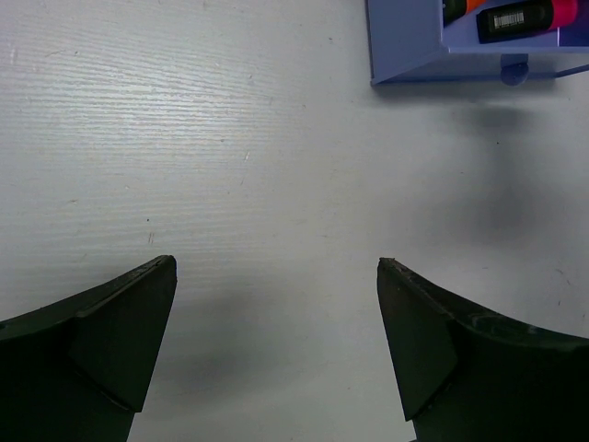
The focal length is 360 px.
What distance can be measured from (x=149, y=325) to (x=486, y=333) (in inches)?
4.01

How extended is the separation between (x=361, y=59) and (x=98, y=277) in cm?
23.8

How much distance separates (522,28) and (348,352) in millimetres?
313

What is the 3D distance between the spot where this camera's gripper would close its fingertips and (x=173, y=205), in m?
0.111

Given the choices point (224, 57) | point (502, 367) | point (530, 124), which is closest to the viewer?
point (502, 367)

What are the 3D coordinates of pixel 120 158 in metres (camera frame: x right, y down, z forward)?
(-0.101, -0.040, 0.217)

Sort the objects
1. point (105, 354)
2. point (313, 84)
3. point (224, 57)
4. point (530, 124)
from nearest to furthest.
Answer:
1. point (105, 354)
2. point (224, 57)
3. point (313, 84)
4. point (530, 124)

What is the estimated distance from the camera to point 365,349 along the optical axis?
301mm

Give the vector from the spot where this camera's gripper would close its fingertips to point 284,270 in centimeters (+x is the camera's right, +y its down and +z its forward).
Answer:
(0.3, 1.7, 11.6)

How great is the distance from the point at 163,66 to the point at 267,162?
0.290ft

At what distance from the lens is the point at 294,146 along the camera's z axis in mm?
259

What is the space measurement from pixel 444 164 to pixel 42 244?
0.997ft

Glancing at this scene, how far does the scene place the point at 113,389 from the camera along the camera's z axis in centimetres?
9.9

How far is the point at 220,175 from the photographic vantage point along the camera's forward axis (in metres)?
0.241

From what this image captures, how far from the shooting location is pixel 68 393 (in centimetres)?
7.9

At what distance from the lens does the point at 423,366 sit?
0.318ft

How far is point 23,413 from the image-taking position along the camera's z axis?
2.67 inches

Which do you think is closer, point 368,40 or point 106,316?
point 106,316

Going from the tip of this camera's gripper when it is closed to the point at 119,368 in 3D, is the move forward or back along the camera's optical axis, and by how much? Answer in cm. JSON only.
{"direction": "back", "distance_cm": 4.8}

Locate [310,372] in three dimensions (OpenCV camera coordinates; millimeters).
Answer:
(18, 116, 283)

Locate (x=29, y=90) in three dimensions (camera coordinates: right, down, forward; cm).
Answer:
(-14.2, -7.4, 19.7)

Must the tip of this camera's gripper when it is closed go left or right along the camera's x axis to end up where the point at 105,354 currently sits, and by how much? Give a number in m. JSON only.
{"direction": "left", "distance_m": 0.042}

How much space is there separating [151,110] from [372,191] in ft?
0.559

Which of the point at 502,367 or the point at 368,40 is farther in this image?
the point at 368,40

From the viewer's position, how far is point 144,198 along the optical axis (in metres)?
0.225

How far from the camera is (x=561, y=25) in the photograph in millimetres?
325

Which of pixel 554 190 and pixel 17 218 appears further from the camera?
pixel 554 190
